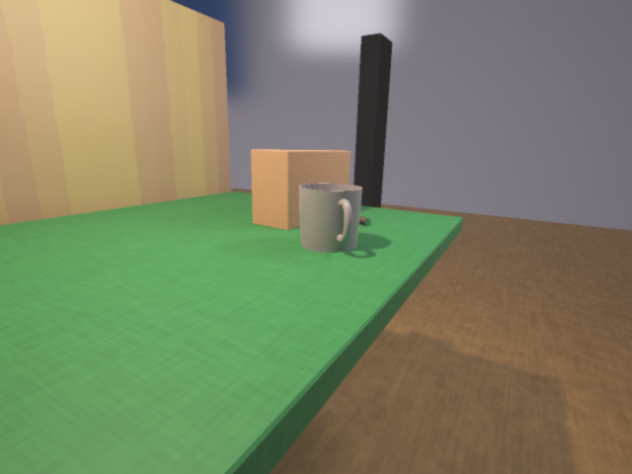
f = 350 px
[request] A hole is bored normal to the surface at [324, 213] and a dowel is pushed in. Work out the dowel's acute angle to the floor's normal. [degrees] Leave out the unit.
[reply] 88
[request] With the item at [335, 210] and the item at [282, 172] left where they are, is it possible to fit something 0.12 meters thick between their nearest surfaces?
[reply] Nope.
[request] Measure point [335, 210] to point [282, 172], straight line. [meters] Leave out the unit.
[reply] 0.16
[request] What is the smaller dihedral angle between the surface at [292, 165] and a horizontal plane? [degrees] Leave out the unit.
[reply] 90
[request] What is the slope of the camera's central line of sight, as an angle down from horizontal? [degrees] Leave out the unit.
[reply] 15
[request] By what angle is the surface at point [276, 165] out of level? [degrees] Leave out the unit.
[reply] 90
